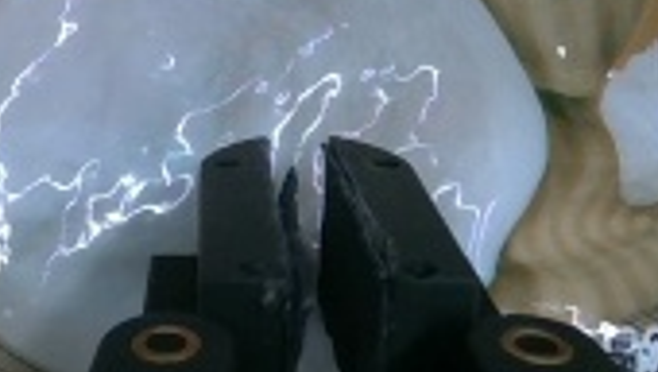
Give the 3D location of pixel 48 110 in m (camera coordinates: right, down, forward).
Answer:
(-0.034, -0.009, 0.098)

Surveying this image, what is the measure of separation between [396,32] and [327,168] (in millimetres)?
23

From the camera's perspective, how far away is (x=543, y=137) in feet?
0.395

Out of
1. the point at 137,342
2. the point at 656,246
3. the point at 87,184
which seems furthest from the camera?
the point at 656,246

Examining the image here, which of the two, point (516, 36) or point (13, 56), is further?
point (516, 36)

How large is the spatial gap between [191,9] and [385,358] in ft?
0.176

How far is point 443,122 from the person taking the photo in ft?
0.340

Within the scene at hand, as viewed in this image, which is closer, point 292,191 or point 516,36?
point 292,191

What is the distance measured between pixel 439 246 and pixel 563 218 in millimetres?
38

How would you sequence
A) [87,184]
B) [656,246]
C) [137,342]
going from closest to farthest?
[137,342]
[87,184]
[656,246]

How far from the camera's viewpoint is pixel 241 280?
0.243ft

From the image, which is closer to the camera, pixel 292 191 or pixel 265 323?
pixel 265 323

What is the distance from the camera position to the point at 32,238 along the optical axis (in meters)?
0.093

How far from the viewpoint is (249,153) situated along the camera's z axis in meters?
0.095

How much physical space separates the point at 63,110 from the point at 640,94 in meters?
0.087

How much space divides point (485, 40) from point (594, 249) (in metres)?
0.033

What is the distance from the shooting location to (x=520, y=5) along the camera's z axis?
0.137 m

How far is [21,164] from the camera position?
0.313 ft

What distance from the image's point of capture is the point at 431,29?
11.2 centimetres

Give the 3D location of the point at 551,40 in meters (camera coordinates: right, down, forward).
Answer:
(0.034, -0.023, 0.135)

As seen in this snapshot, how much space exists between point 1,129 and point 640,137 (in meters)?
0.092

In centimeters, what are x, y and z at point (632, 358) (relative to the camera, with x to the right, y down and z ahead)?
(4.0, 2.3, 11.8)

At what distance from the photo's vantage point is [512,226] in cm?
10.2
